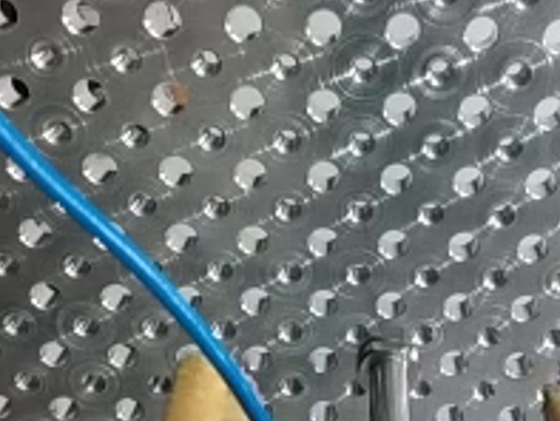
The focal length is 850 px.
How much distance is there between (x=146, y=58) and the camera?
22.5cm

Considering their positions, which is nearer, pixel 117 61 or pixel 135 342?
pixel 117 61

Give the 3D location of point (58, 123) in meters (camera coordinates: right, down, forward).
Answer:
(-0.057, -0.022, 0.235)

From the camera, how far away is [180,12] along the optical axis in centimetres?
22.0

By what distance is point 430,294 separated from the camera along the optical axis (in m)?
0.24

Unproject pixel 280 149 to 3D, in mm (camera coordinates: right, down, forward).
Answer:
(0, -16, 232)

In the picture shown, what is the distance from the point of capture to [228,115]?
0.752ft

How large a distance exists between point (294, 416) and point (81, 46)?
4.89 inches

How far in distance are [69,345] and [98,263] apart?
30mm

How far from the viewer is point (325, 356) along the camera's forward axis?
0.845 ft

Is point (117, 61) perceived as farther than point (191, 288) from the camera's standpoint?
No

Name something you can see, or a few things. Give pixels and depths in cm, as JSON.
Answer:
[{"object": "post", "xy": [382, 396], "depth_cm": 23.2}]

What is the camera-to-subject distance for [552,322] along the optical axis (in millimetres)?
245

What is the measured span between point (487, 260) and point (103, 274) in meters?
0.11

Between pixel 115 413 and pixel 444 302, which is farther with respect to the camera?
pixel 115 413

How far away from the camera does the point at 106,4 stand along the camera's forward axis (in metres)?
0.22

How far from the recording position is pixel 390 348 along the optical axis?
24.8 centimetres

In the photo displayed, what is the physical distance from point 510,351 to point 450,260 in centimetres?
3.7
